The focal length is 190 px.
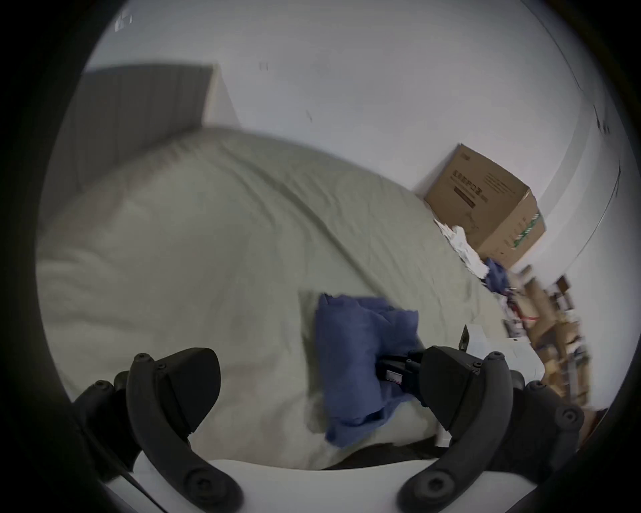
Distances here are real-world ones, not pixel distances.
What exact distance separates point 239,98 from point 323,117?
0.467 metres

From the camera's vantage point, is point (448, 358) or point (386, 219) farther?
point (386, 219)

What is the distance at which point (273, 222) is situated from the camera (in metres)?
0.367

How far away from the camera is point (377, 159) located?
1.001 meters

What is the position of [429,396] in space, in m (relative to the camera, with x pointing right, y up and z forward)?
(0.052, -0.067, 0.065)

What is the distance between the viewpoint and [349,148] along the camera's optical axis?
955mm

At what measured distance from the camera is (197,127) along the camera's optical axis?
0.683m

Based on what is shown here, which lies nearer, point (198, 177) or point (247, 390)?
point (247, 390)

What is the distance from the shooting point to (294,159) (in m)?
0.682

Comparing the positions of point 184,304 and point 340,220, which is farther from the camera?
point 340,220

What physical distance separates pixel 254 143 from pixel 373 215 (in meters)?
0.581

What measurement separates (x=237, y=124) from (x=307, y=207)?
0.822 meters

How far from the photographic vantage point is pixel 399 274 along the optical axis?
41.7 cm

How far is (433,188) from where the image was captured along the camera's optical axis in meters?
1.088

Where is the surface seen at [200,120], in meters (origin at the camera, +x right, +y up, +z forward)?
(-0.650, 0.738, 0.704)

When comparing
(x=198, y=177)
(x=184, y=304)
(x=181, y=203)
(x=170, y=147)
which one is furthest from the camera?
(x=170, y=147)

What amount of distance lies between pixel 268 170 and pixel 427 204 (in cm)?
103.2

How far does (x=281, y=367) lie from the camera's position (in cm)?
19.7

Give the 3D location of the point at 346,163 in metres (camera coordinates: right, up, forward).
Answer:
(0.136, 0.497, 0.926)

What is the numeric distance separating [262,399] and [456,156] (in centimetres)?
143.9

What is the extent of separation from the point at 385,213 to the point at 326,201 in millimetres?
247

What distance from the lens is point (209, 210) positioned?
0.323 m

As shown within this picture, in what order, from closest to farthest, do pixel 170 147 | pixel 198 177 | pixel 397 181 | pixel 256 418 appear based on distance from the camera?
pixel 256 418
pixel 198 177
pixel 170 147
pixel 397 181
